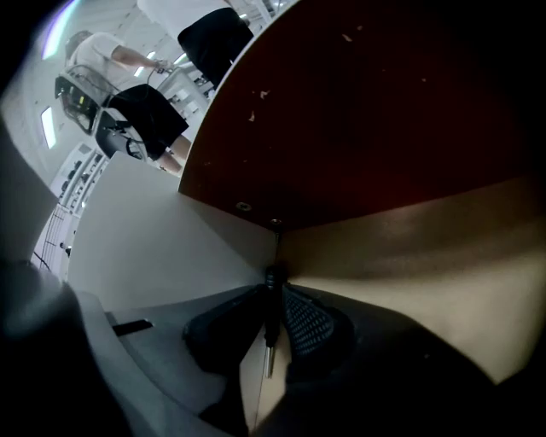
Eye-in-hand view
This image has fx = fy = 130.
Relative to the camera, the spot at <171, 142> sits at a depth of 611 mm.
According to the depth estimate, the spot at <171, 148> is 644 mm from the camera.
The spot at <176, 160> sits 890 mm from the camera.
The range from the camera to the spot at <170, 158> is 808 mm.
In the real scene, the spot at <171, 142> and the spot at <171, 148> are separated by 45 mm, point to point.
